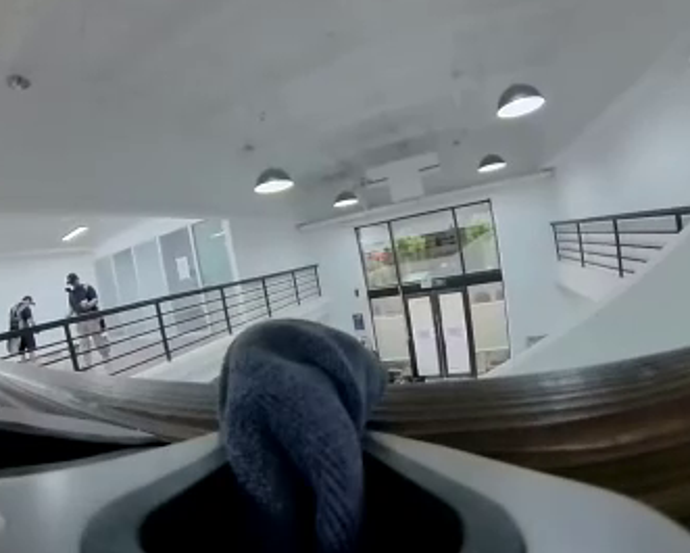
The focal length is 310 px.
- viewer distance to point (x=415, y=259): 798 centimeters.
- camera-nearest of point (x=94, y=190) and point (x=307, y=76): Point (x=94, y=190).
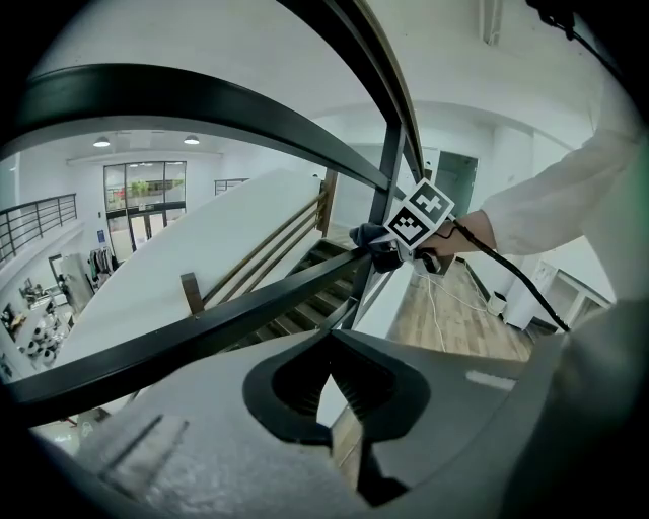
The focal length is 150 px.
- viewer distance to point (x=194, y=313): 120 centimeters.
- camera-nearest of point (x=423, y=146) and point (x=366, y=278): Point (x=366, y=278).
